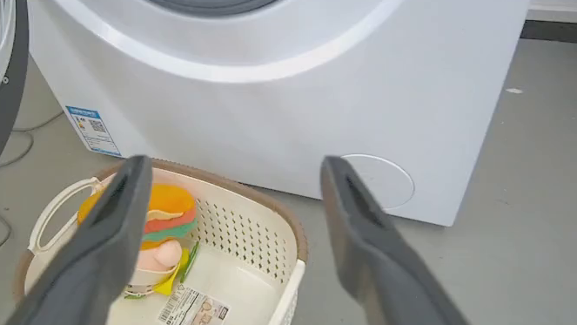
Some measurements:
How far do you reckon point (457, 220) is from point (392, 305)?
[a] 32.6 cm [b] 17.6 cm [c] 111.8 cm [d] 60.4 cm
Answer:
d
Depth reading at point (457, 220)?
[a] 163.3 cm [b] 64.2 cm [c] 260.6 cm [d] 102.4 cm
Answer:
b
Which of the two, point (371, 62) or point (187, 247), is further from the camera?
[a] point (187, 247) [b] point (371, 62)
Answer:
a
